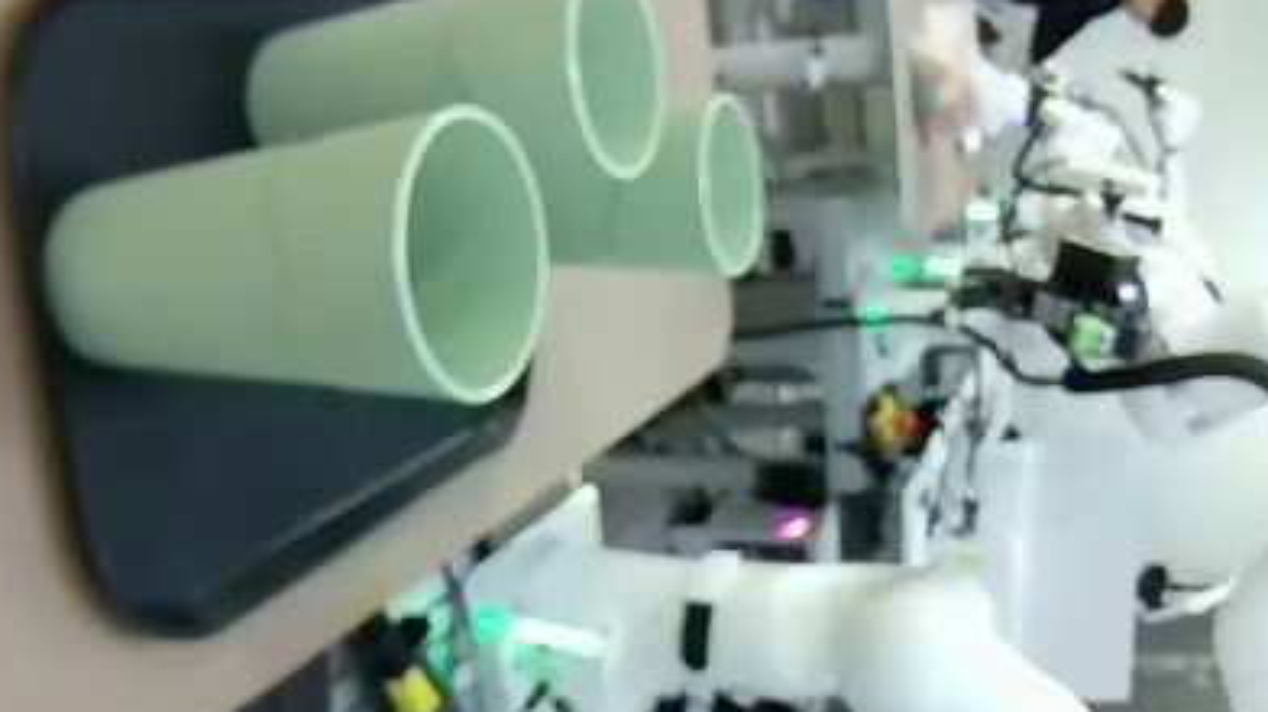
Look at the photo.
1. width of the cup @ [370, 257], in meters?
0.072
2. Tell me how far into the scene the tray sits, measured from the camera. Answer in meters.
0.468
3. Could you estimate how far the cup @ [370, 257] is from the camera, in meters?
0.310
